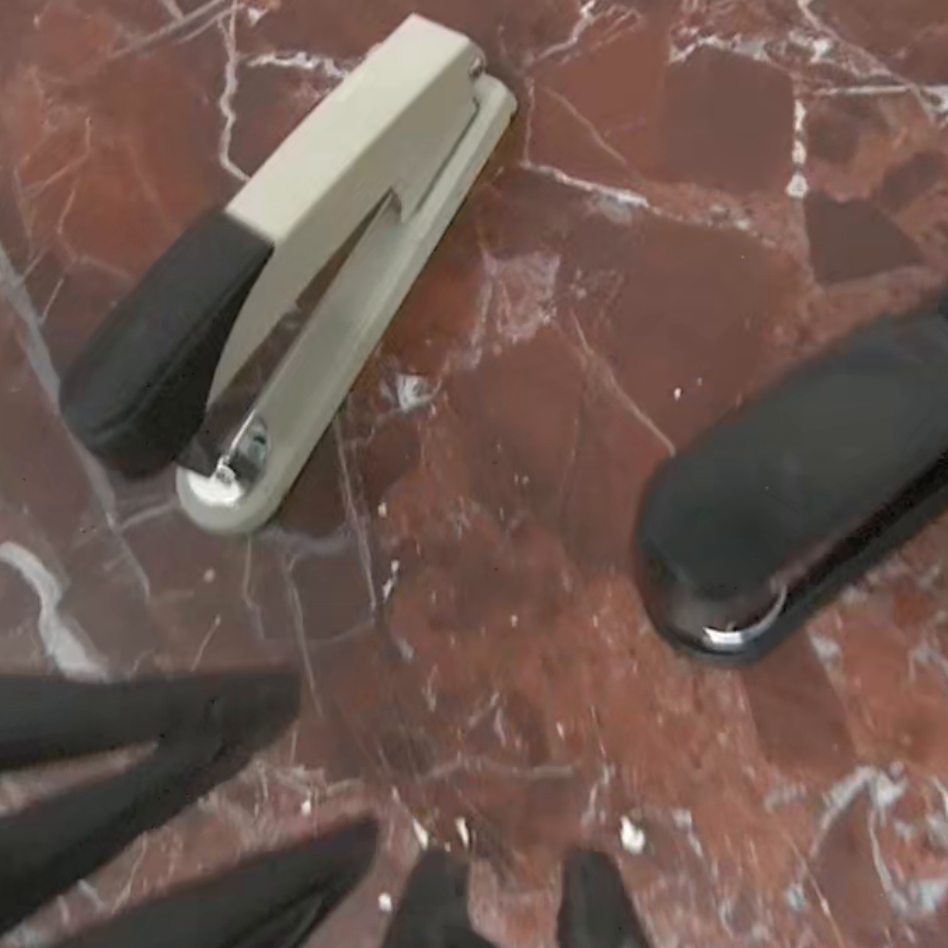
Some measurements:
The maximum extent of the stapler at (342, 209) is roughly 140 millimeters.
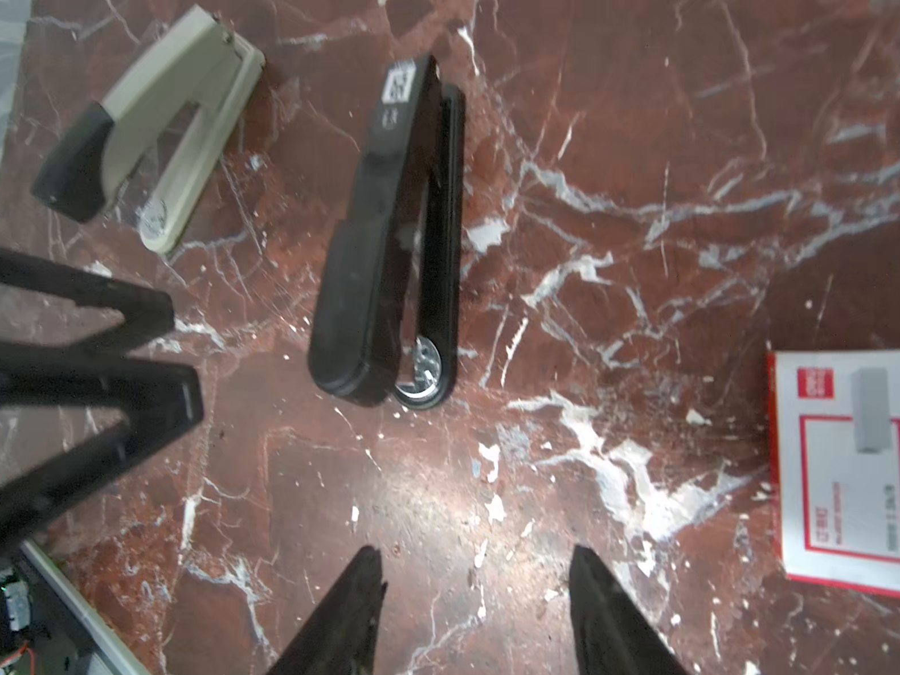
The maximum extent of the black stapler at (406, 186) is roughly 143 millimeters.
